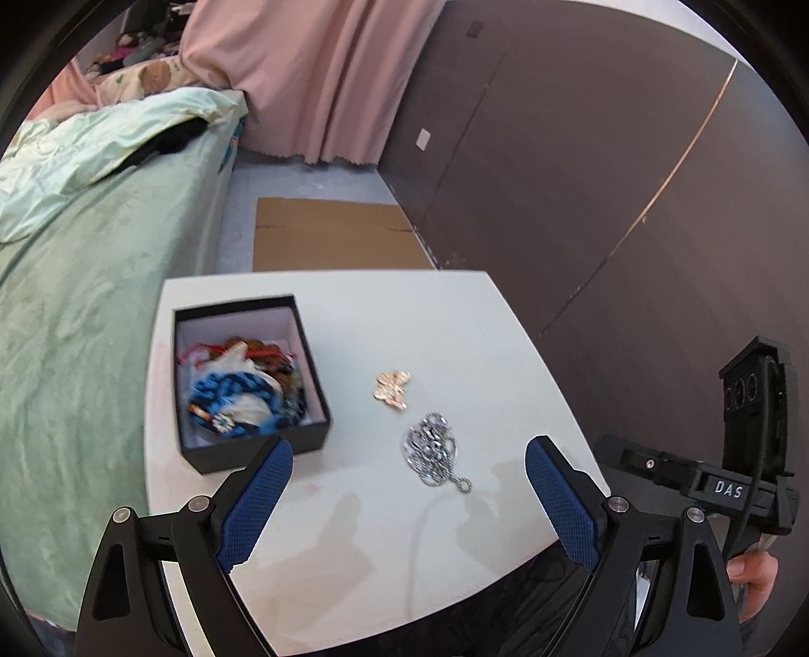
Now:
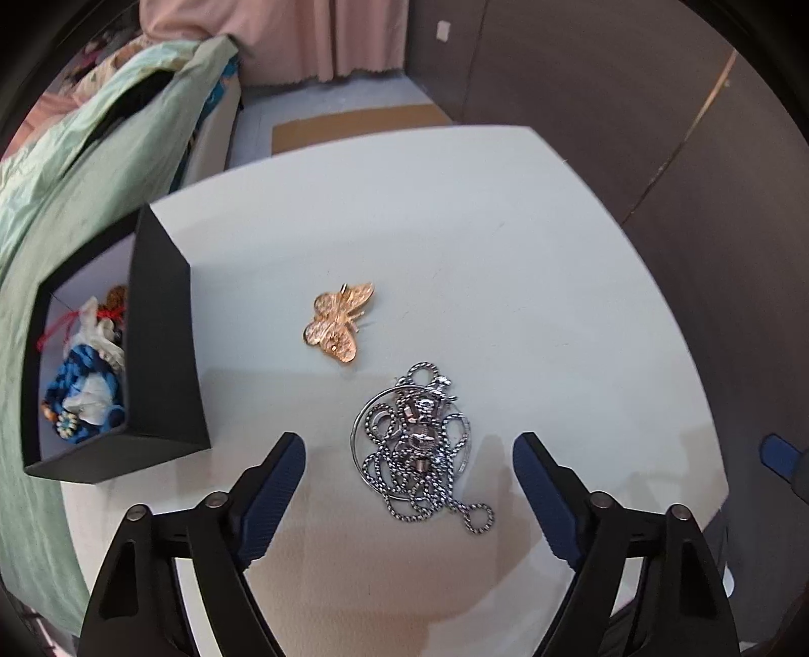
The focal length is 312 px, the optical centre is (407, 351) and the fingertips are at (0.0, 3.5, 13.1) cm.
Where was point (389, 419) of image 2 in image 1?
[420, 437]
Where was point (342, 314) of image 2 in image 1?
[395, 385]
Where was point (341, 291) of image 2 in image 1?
[393, 373]
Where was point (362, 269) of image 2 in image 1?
[392, 357]
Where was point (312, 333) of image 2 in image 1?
[378, 393]
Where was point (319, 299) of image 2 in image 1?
[379, 376]
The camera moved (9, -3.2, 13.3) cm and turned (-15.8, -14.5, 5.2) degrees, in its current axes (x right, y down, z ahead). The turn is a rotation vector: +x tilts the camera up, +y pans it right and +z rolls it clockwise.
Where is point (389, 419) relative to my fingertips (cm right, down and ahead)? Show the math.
Same point in image 1: (420, 437)
Lens distortion: small
Without the rotation = (420, 437) rotated by (15.8, 14.5, -5.2) degrees = (504, 345)
Shift in x = 504 − 389 = 115 px
Pixels from centre = 504 − 407 = 97 px
Depth = (focal length × move right − pixels from centre × move ahead) ÷ shift = (312 × 9 − 97 × 13.3) ÷ 115 = (2808 − 1290.1) ÷ 115 = 1517.9 ÷ 115 = 13.2 cm
Right of the camera = (x − centre x) × depth ÷ focal length = (389 − 407) × 13.2 ÷ 312 = -0.8 cm
Down from the camera = (y − centre y) × depth ÷ focal length = (419 − 351) × 13.2 ÷ 312 = 2.9 cm
From the fingertips = (right, down, depth) − fingertips = (-0.8, 2.9, 13.2) − (0.0, 3.5, 13.1) = (-0.8, -0.6, 0.1) cm
Would closing now pinch that exact spot? yes
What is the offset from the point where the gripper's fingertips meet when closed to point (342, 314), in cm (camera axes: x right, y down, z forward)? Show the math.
Same point in image 1: (395, 385)
Lens distortion: small
Without the rotation = (395, 385) rotated by (15.8, 14.5, -5.2) degrees = (475, 295)
Shift in x = 475 − 342 = 133 px
Pixels from centre = 475 − 407 = 68 px
Depth = (focal length × move right − pixels from centre × move ahead) ÷ shift = (312 × 9 − 68 × 13.3) ÷ 133 = (2808 − 904.4) ÷ 133 = 1903.6 ÷ 133 = 14.3 cm
Right of the camera = (x − centre x) × depth ÷ focal length = (342 − 407) × 14.3 ÷ 312 = -3.0 cm
Down from the camera = (y − centre y) × depth ÷ focal length = (314 − 351) × 14.3 ÷ 312 = -1.7 cm
From the fingertips = (right, down, depth) − fingertips = (-3.0, -1.7, 14.3) − (0.0, 3.5, 13.1) = (-3.0, -5.2, 1.2) cm
Would closing now pinch that exact spot? no
